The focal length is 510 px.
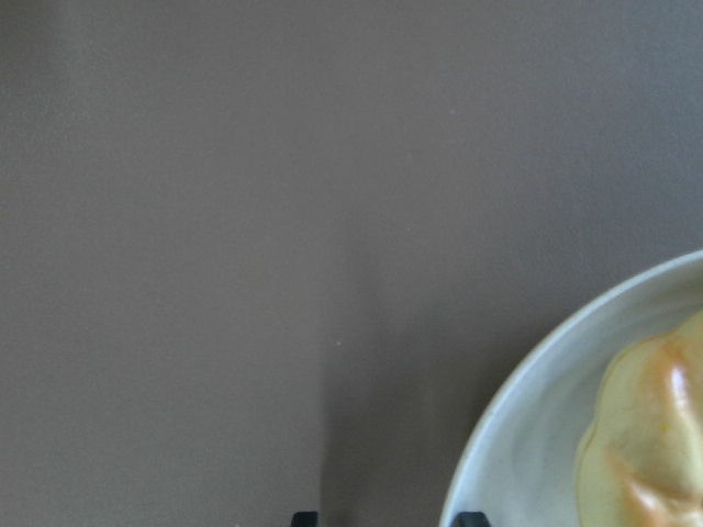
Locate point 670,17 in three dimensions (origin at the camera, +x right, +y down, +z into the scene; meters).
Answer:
(0.106, -0.083, 0.169)

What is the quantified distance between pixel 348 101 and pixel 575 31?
7.8 centimetres

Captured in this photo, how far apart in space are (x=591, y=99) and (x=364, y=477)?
0.143 metres

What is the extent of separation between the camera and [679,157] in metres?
0.167

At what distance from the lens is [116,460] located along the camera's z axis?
161 millimetres

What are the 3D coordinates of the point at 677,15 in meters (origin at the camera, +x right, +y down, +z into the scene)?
(0.108, -0.084, 0.169)

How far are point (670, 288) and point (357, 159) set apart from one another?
0.336 ft

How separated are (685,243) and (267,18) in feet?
0.509

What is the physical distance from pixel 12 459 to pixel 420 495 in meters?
0.129

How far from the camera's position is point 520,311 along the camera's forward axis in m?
0.164

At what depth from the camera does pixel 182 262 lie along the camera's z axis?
0.164 m

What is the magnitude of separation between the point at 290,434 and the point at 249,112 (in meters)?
0.104

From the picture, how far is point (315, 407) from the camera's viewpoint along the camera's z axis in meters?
0.162

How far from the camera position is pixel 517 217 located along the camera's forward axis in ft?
0.543

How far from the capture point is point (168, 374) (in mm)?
162

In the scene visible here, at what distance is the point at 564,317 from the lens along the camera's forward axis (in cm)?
16.4

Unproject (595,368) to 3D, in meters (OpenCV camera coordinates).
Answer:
(0.074, 0.031, 0.154)

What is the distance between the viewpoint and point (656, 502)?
13.5 cm
